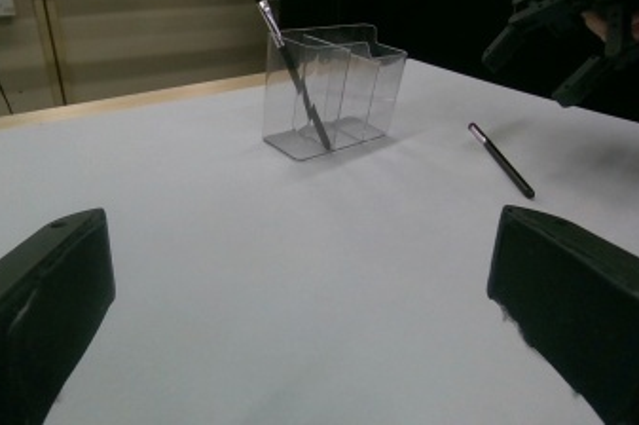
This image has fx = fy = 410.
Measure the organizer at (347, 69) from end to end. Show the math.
Real size ~ 12.6 cm
Edges: (331, 150), (338, 25)
Size in pixels = sqrt((338 - 331)**2 + (150 - 25)**2) = 125 px
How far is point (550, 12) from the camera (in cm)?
37.2
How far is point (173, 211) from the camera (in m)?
0.296
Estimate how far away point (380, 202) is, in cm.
32.5
